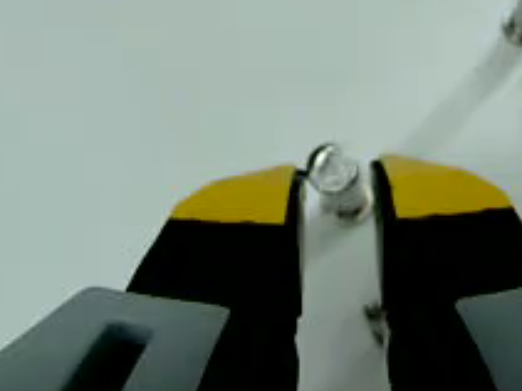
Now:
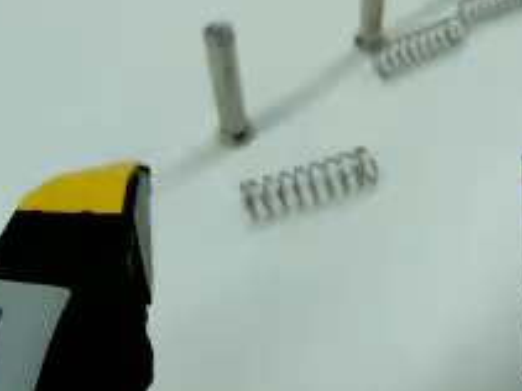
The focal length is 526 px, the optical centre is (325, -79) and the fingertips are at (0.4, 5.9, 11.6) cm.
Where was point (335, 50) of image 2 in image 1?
[478, 50]
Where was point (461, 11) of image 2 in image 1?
out of view
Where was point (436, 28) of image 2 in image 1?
out of view
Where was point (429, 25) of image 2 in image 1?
out of view
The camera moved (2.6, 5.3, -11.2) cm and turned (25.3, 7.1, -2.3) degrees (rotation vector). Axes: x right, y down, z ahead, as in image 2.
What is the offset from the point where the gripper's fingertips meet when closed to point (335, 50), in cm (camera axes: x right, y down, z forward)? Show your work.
In image 1: (478, 50)
Lens distortion: small
Without the rotation = (478, 50) rotated by (-25.3, -7.1, 2.3) degrees = (425, 345)
Disparity in y = 345 - 50 = 295 px
Pixels from centre = 345 - (-79) = 424 px
Depth = (focal length × move down - pixels from centre × move ahead) / disparity = (526 × 5.3 - 424 × (-11.2)) / 295 = (2787.8 - (-4748.8)) / 295 = 7536.6 / 295 = 25.5 cm
Right of the camera = (x - centre x) × depth / focal length = (335 - 325) × 25.5 / 526 = 0.5 cm
Down from the camera = (y - centre y) × depth / focal length = (50 - (-79)) × 25.5 / 526 = 6.3 cm
Offset = (right, down, depth) - fingertips = (0.5, 6.3, 25.5) - (0.4, 5.9, 11.6) = (0.1, 0.4, 13.9) cm
Between the fingers? no
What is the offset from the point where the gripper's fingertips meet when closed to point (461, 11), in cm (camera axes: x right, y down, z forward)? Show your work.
In image 1: out of view, so can't triangulate
Estimated depth ≈ 28.4 cm
Right of the camera ≈ 7.6 cm
Down from the camera ≈ 5.0 cm
Offset = (right, down, depth) - fingertips = (7.6, 5.0, 28.4) - (0.4, 5.9, 11.6) = (7.2, -0.9, 16.8) cm
Between the fingers? no
